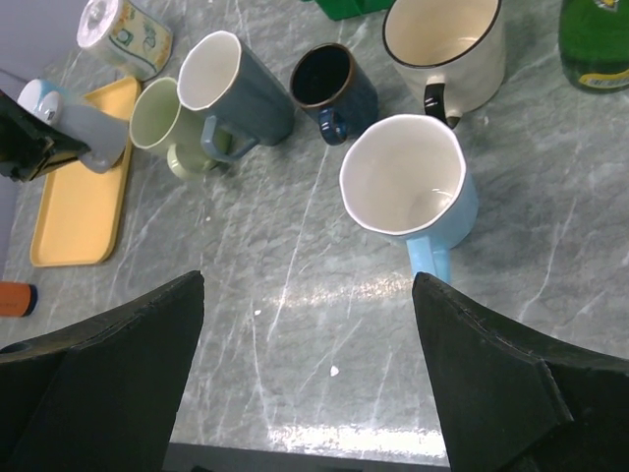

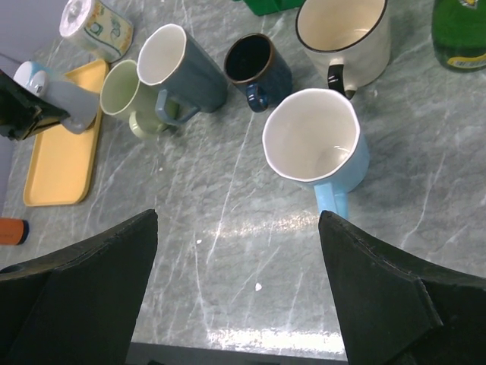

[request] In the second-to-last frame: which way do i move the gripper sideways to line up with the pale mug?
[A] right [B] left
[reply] A
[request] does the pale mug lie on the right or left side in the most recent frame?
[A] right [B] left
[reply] A
